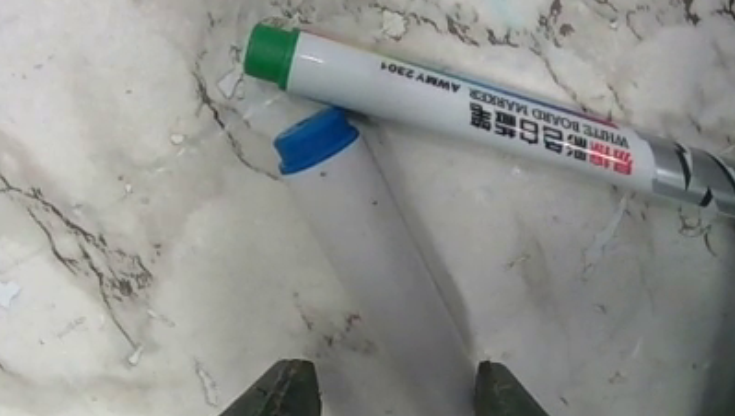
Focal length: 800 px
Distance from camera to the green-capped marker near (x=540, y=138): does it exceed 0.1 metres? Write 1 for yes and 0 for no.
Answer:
1
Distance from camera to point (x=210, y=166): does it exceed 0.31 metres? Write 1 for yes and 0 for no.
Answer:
0
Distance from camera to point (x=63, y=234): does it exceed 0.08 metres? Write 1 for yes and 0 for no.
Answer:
1
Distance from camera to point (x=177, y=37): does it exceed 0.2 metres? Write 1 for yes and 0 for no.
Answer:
0
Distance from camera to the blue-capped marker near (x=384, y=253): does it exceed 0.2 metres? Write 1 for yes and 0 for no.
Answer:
0
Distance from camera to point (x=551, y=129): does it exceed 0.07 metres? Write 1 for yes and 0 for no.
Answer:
1
